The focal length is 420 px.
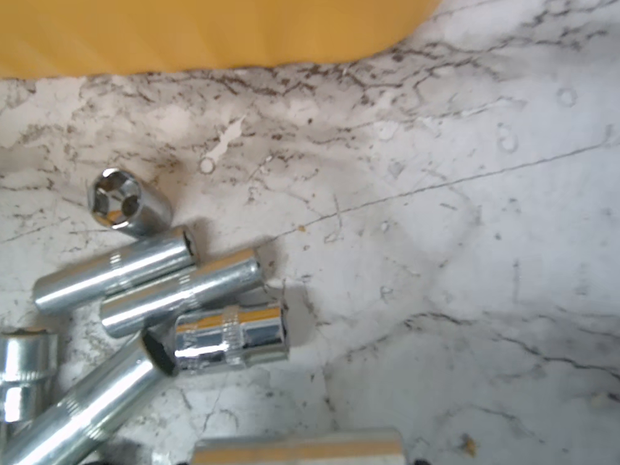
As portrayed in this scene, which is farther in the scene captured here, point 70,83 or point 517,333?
point 70,83

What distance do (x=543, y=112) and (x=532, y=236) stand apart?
0.036 metres

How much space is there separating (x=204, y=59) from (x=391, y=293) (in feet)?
0.278

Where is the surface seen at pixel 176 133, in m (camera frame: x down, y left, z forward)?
(-0.030, 0.043, 0.136)

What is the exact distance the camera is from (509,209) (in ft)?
0.413

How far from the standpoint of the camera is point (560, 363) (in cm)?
11.8

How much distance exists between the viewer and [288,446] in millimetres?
85

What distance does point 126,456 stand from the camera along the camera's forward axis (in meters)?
0.119

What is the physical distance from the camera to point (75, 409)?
0.107 m

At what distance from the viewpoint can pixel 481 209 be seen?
126 millimetres

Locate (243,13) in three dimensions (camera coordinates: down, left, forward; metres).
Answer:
(-0.049, 0.016, 0.102)

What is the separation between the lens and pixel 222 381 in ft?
0.399

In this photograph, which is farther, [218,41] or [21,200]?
[21,200]

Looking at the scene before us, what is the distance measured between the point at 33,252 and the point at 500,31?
0.534 feet

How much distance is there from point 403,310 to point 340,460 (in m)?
0.051

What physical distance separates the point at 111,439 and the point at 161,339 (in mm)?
32

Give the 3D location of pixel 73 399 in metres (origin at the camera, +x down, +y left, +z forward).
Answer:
(0.042, 0.064, 0.109)

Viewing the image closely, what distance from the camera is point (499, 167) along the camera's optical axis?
0.128 metres

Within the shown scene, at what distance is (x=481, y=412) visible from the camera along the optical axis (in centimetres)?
11.6

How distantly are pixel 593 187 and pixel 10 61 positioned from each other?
175 mm
